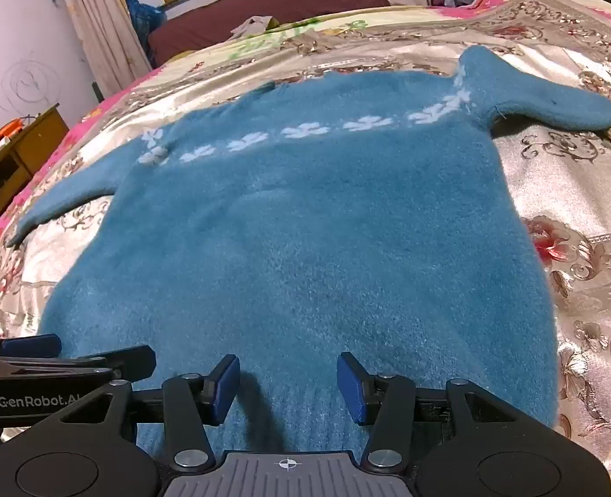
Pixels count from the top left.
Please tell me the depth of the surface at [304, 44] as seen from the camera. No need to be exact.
Close to 0.69 m.

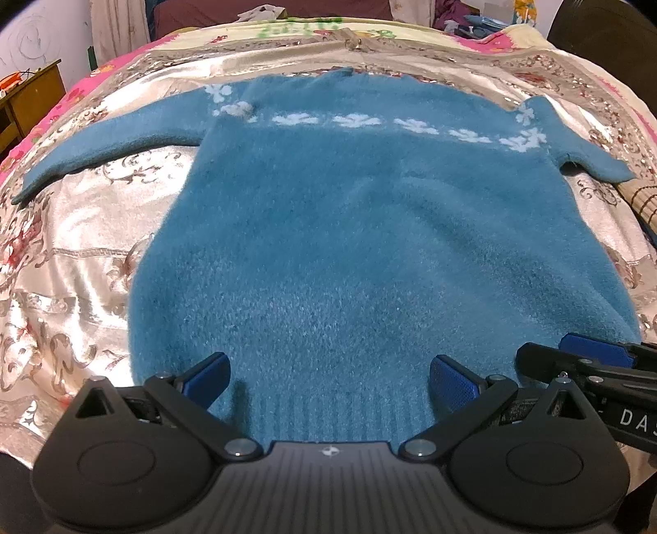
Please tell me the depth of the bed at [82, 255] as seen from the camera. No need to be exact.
Close to 0.19 m.

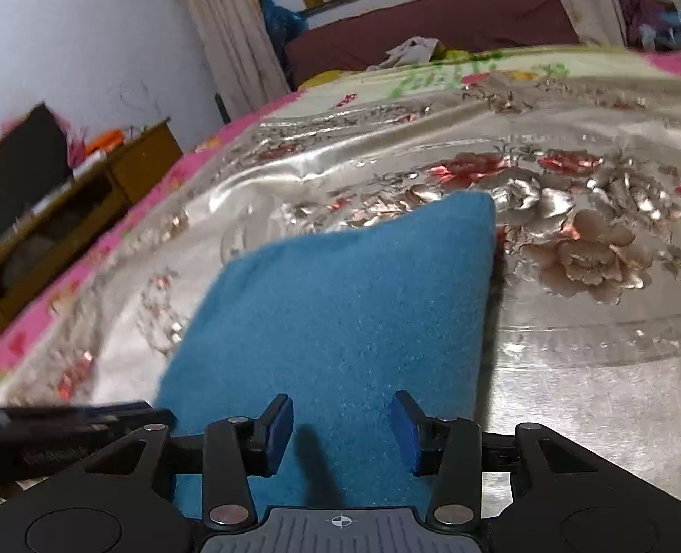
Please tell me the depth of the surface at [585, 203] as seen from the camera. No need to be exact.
Close to 0.32 m.

